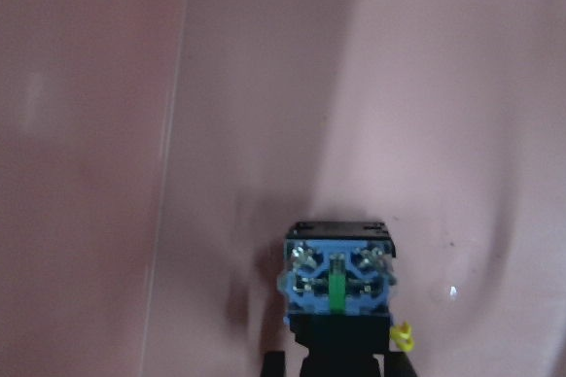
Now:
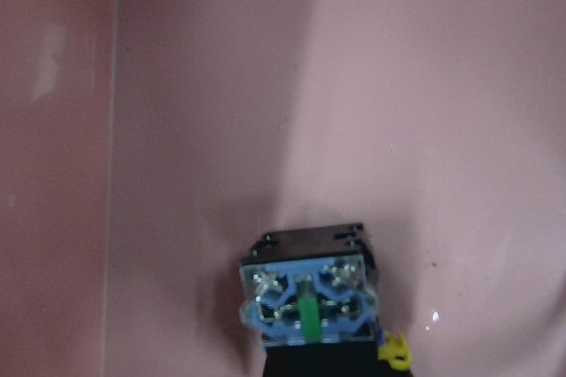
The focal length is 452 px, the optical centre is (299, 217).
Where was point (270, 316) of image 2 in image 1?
[302, 287]
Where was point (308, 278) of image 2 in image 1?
[341, 257]
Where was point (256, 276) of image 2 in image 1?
[295, 251]
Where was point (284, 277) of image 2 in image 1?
[320, 254]
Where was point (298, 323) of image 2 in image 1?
[325, 295]
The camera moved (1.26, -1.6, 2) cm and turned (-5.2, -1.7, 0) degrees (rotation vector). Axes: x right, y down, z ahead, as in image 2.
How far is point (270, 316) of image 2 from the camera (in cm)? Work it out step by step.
In image 1: (302, 287)
Lens distortion: small
With the camera's turn undone = (302, 287) rotated by (5.2, 1.7, 0) degrees = (315, 245)
Shift in y = 245 - 316 = -71 px
Pixels from centre = 245 - 217 = 28 px
Depth = (focal length * move down - pixels from centre * move ahead) / shift = (452 * (-1.6) - 28 * 2) / (-71) = (-723.2 - 56) / (-71) = -779.2 / (-71) = 11.0 cm
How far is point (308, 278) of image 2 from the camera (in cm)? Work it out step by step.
In image 1: (341, 257)
Lens distortion: small
With the camera's turn undone = (341, 257) rotated by (5.2, 1.7, 0) degrees = (354, 216)
Shift in y = 216 - 278 = -62 px
Pixels from centre = 216 - 217 = -1 px
Depth = (focal length * move down - pixels from centre * move ahead) / shift = (452 * (-1.6) - (-1) * 2) / (-62) = (-723.2 - (-2)) / (-62) = -721.2 / (-62) = 11.6 cm
